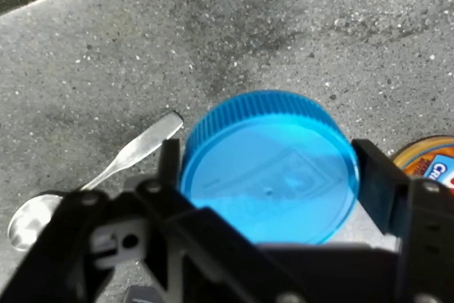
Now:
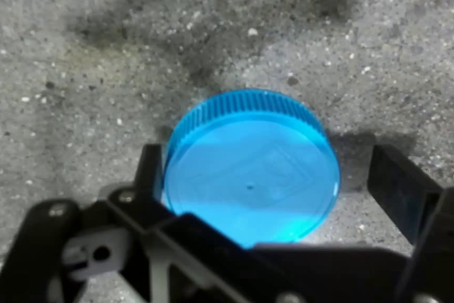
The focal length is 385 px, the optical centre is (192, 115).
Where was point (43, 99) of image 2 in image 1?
[88, 57]
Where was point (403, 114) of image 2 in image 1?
out of view
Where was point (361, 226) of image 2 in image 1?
[327, 83]
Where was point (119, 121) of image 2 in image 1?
[137, 57]
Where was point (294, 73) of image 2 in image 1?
out of view
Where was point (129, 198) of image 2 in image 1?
on the gripper
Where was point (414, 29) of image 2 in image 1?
out of view
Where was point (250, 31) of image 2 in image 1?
out of view
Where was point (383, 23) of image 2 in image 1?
out of view
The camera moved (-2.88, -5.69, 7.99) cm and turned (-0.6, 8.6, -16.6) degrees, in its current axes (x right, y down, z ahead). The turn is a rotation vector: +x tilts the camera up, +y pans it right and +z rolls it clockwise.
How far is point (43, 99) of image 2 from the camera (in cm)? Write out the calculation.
Same point in image 1: (88, 57)
Lens distortion: small
Without the rotation = (88, 57) rotated by (0.6, -8.6, 16.6) degrees = (47, 13)
Shift in y = 13 - 99 = -86 px
Pixels from centre = 13 - 115 = -102 px
Depth = (focal length × move down - pixels from centre × move ahead) / shift = (385 × (-5.69) - (-102) × 7.99) / (-86) = (-2190.65 - (-814.98)) / (-86) = -1375.67 / (-86) = 16.0 cm
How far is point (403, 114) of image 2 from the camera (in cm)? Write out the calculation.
Same point in image 1: out of view, so can't triangulate
Depth ≈ 16.1 cm
